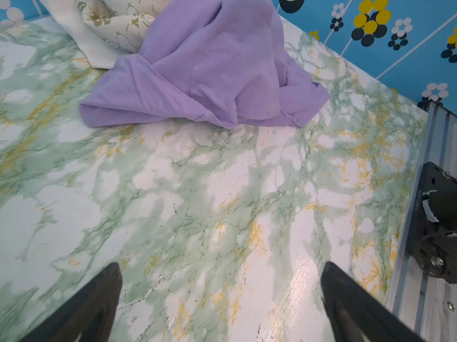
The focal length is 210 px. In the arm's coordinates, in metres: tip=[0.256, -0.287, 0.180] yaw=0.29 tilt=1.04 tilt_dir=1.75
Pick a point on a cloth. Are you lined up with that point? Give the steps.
Cloth: at (200, 73)
Going straight down, the gripper lands at: (191, 285)
Gap right in the image ≈ -0.010 m (measured parallel to the ground, though from here the point appears right of the landing spot)
Gap up in the image ≈ 0.217 m
Image right, in the arm's axes = (cos(yaw), sin(yaw)) = (cos(0.29), sin(0.29)) = (0.958, 0.286)
Image up, in the arm's axes = (-sin(yaw), cos(yaw)) = (-0.286, 0.958)
Move = gap right × image right + gap up × image up = -0.010 × (0.958, 0.286) + 0.217 × (-0.286, 0.958) = (-0.072, 0.205) m
Goal = tip + move = (0.256, -0.287) + (-0.072, 0.205) = (0.184, -0.082) m
Distance to move = √((-0.072)² + 0.205²) = 0.217 m
Lined up (within 0.02 m)? 0.217 ≥ 0.02, so no
